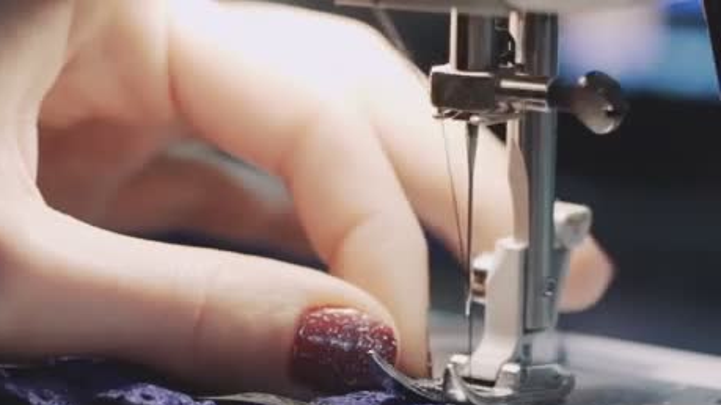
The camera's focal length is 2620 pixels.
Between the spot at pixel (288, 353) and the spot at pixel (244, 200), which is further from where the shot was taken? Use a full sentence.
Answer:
Looking at the spot at pixel (244, 200) and the spot at pixel (288, 353), the one further back is the spot at pixel (244, 200).
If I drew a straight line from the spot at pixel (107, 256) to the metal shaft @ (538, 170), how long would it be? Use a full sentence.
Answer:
distance from the spot at pixel (107, 256) to the metal shaft @ (538, 170) is roughly 0.064 m
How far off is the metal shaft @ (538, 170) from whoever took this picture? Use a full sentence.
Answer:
The metal shaft @ (538, 170) is at a depth of 0.383 m.
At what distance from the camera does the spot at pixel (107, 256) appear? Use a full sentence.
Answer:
In camera coordinates, the spot at pixel (107, 256) has a depth of 0.378 m.
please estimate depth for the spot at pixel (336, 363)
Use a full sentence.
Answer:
The scene depth at the spot at pixel (336, 363) is 0.374 m.
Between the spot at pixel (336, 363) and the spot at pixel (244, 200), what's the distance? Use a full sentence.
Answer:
The vector from the spot at pixel (336, 363) to the spot at pixel (244, 200) has a length of 0.102 m.
